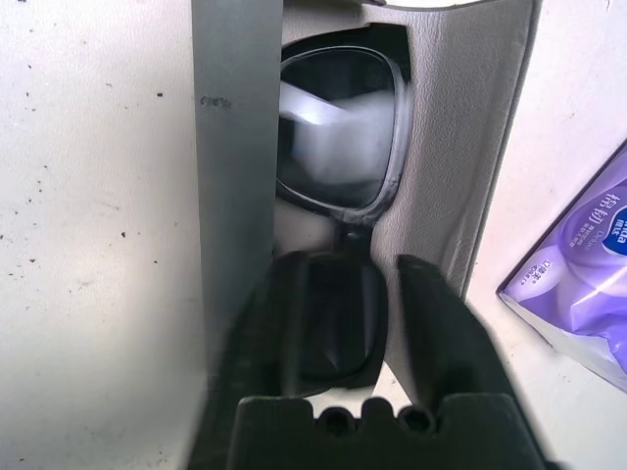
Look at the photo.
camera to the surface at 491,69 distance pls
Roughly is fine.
4 inches.
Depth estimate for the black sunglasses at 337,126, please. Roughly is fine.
5 inches.
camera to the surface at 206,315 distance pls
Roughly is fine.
6 inches.
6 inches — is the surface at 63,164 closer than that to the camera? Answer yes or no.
Yes.
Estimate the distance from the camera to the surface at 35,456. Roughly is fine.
6 inches.
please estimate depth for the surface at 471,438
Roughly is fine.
2 inches.
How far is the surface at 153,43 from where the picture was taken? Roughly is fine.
4 inches.
